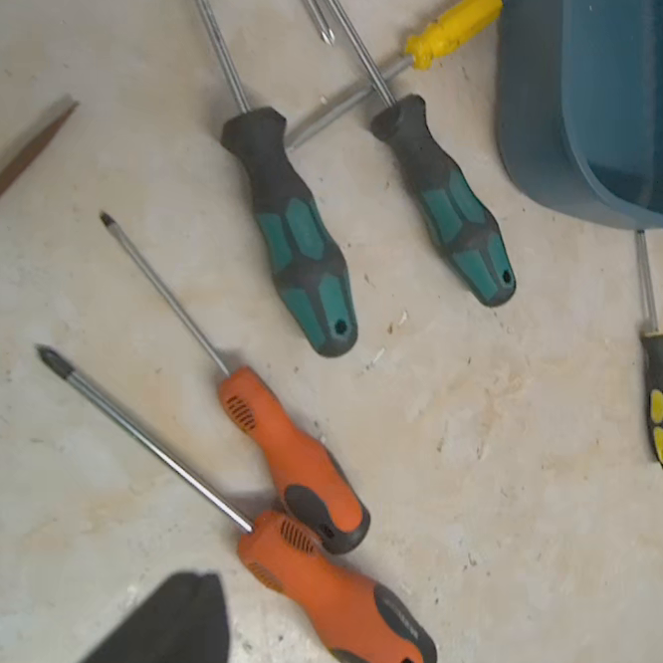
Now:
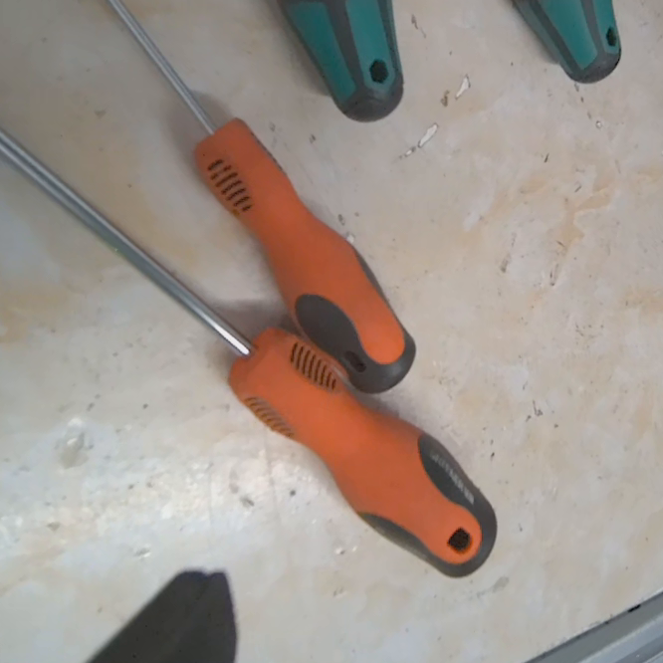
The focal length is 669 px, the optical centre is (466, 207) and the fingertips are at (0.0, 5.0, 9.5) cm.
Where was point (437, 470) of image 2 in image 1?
[388, 612]
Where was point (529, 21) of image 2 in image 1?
[449, 267]
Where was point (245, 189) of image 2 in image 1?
[251, 414]
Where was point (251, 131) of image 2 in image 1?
[255, 372]
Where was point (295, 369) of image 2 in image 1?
[283, 540]
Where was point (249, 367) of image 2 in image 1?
[252, 540]
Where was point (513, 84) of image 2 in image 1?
[441, 310]
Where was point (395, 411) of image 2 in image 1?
[357, 568]
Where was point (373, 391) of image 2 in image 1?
[340, 553]
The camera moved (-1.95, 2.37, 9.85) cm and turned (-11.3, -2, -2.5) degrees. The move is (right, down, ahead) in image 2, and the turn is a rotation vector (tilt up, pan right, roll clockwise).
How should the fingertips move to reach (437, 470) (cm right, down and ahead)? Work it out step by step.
Match in image 1: (388, 612)
Lens distortion: small
Without the rotation = (388, 612) rotated by (11.3, 2, 2.5) degrees = (404, 445)
Shift in x = 404 - 437 = -33 px
Pixels from centre = 404 - 466 = -62 px
Depth = (focal length · move right - pixels from centre · move ahead) / shift = (669 · (-1.95) - (-62) · 9.85) / (-33) = (-1304.55 - (-610.7)) / (-33) = -693.85 / (-33) = 21.0 cm
Right of the camera ≈ -0.9 cm
Down from the camera ≈ 7.7 cm
Offset = (right, down, depth) - fingertips = (-0.9, 7.7, 21.0) - (0.0, 5.0, 9.5) = (-0.9, 2.7, 11.5) cm
Between the fingers? no
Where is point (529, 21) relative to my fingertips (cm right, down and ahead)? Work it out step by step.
Match in image 1: (449, 267)
Lens distortion: small, but non-square pixels can throw off triangulation
Depth by eye ≈ 23.5 cm
Right of the camera ≈ 2.2 cm
Down from the camera ≈ -6.1 cm
Offset = (right, down, depth) - fingertips = (2.2, -6.1, 23.5) - (0.0, 5.0, 9.5) = (2.2, -11.1, 14.0) cm
Between the fingers? no
